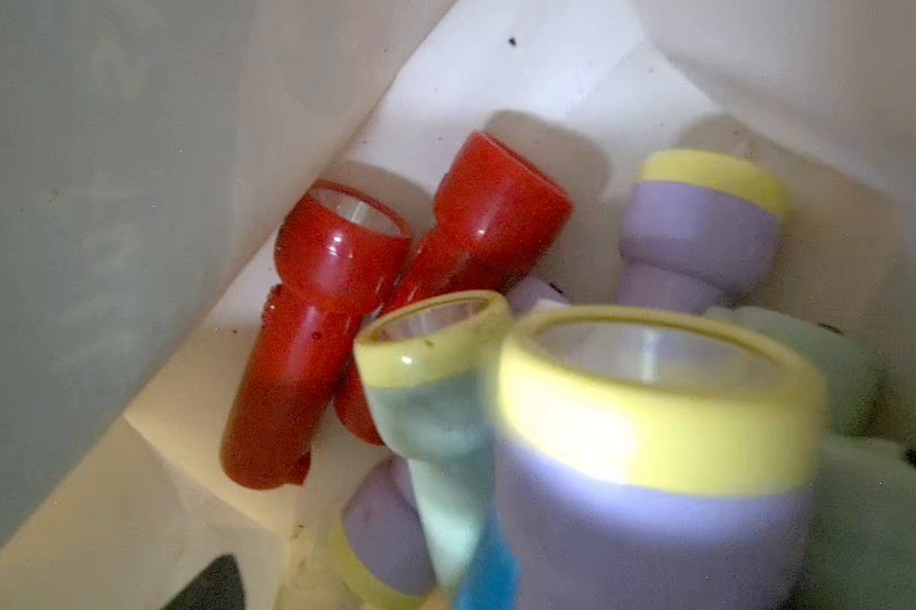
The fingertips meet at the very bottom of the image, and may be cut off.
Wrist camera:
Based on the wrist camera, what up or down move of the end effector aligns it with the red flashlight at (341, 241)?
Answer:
up 27 millimeters
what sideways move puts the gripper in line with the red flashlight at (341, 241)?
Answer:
left 44 millimeters
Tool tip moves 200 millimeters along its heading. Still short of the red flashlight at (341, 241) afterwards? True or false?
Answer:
false
